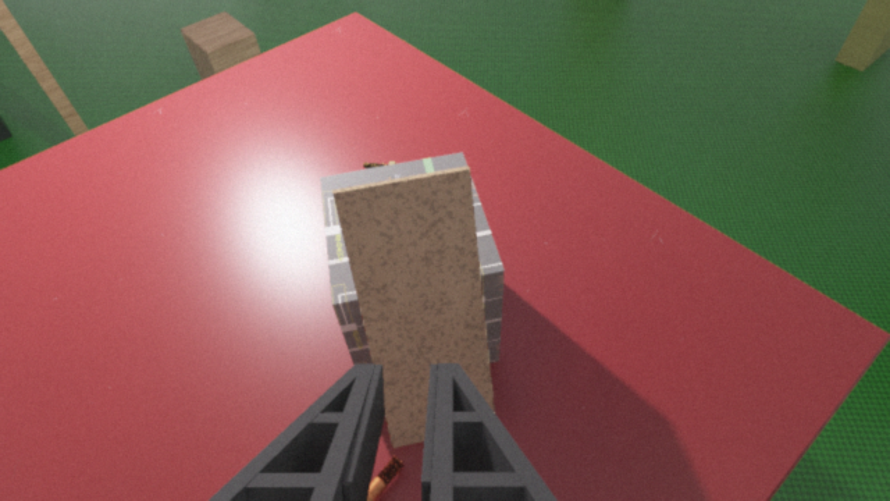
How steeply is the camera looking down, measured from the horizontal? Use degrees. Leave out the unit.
50
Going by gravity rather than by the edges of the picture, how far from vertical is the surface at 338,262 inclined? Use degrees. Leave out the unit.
90
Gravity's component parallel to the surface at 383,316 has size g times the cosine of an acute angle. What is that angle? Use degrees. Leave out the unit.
21
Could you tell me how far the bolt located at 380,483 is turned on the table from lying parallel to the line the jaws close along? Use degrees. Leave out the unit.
51
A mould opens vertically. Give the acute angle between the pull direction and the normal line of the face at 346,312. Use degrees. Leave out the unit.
90
